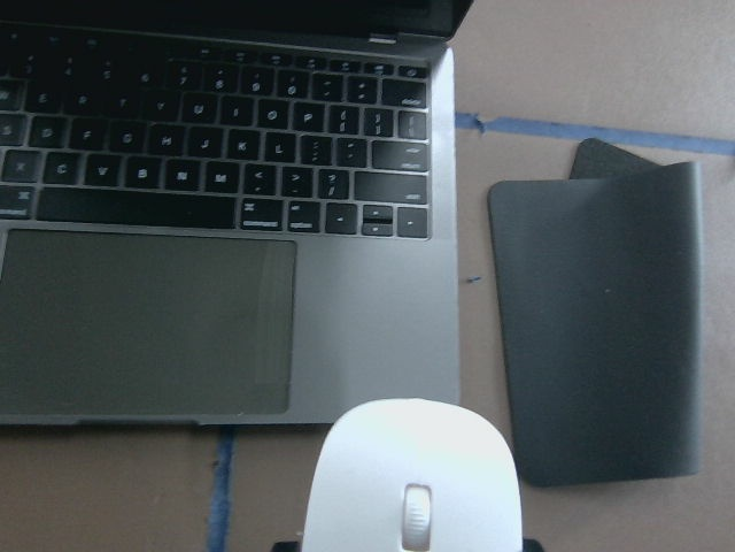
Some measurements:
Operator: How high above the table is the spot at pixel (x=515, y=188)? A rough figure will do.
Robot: 0 centimeters
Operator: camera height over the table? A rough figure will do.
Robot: 27 centimeters
